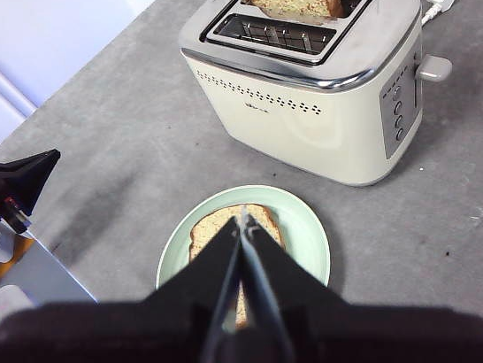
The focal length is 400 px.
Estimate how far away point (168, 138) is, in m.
0.642
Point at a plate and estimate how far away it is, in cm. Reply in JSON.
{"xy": [301, 229], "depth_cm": 46.0}
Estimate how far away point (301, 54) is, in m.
0.371
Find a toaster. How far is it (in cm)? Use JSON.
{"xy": [318, 93], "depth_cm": 35.3}
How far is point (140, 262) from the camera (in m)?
0.516
